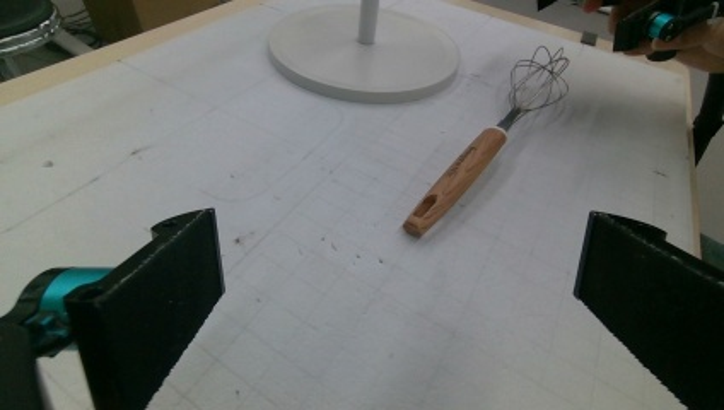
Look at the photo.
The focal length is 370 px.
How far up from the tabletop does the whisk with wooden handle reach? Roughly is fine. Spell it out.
one inch
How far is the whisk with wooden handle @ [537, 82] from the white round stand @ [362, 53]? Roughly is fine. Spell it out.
eight inches
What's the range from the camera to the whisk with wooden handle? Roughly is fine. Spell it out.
sixteen inches
